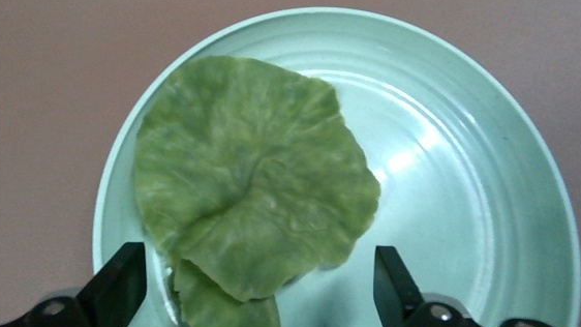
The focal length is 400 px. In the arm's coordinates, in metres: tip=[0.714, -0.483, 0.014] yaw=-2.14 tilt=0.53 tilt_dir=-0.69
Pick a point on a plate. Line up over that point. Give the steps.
Plate: at (476, 215)
Spot straight below the gripper: (260, 265)
Error right in the picture ≈ 0.100 m
Error up in the picture ≈ 0.021 m
Picture right, in the arm's axes = (cos(yaw), sin(yaw)) = (cos(-2.14), sin(-2.14)) = (-0.539, -0.842)
Picture up, in the arm's axes = (-sin(yaw), cos(yaw)) = (0.842, -0.539)
Move = error right · picture right + error up · picture up = 0.100 · (-0.539, -0.842) + 0.021 · (0.842, -0.539) = (-0.036, -0.096) m
New position = tip + move = (0.714, -0.483) + (-0.036, -0.096) = (0.678, -0.579) m
Distance to move = √((-0.036)² + (-0.096)²) = 0.103 m
Lined up already (within 0.02 m)? 0.103 ≥ 0.02, so no
